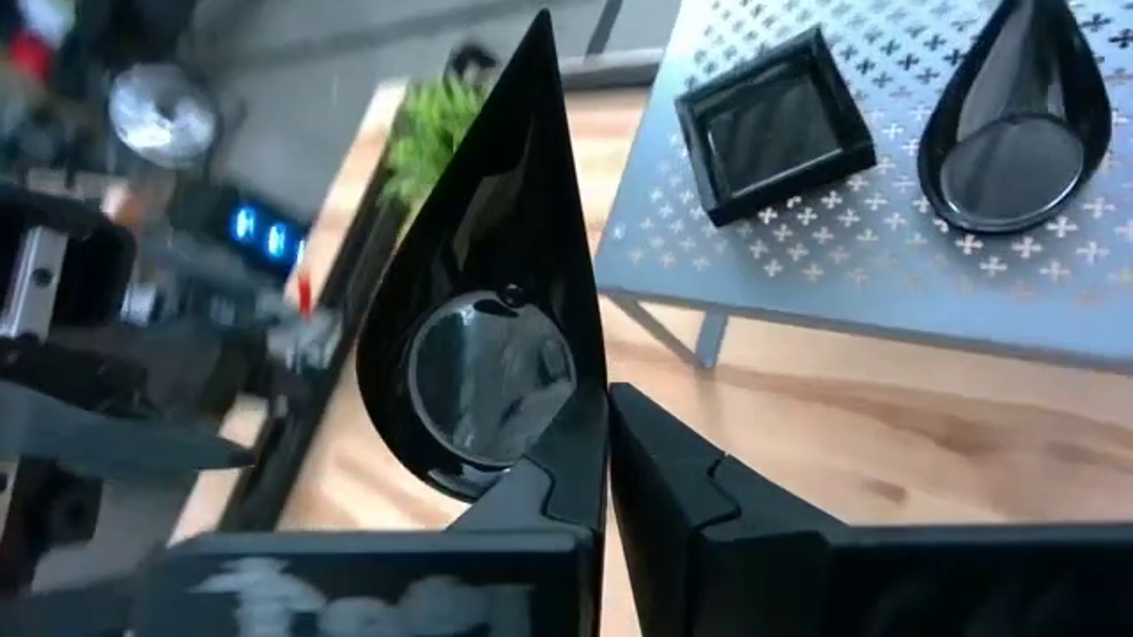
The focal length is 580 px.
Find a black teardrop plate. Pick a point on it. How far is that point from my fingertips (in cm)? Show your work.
Where the fingertips would meet: at (619, 412), depth ≈ 10.9 cm
Black teardrop plate: at (1017, 131), depth ≈ 19.4 cm
Ahead = object depth − fingertip depth = 19.4 − 10.9 = 8.5 cm
Right of the fingertips ≈ 14.4 cm
Down from the fingertips ≈ -8.0 cm
Straight-line distance = √(ahead² + right² + down²) = √(8.5² + 14.4² + (-8.0)²) = 18.5 cm
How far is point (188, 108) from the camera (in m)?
3.144
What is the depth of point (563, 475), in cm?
7.0
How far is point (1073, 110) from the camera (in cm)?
18.3
